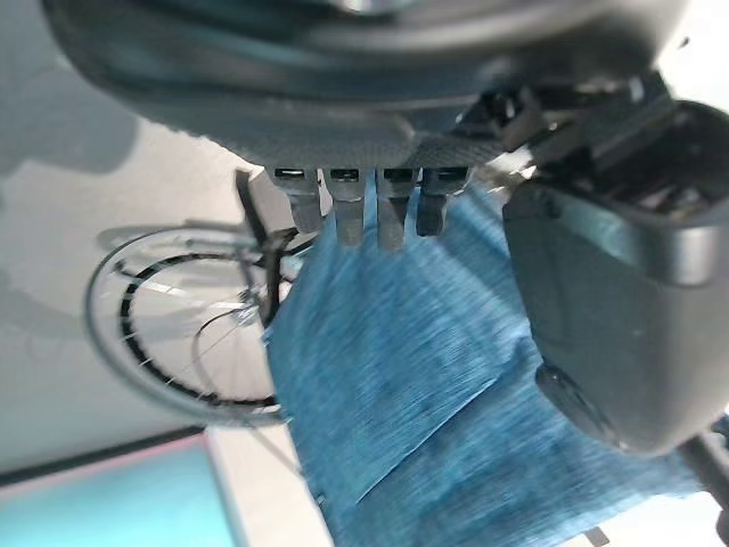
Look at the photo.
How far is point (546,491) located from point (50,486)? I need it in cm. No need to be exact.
144

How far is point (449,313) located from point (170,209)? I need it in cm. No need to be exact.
53

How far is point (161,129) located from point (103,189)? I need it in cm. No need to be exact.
13

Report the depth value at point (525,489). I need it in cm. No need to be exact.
25

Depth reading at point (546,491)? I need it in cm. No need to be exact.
24

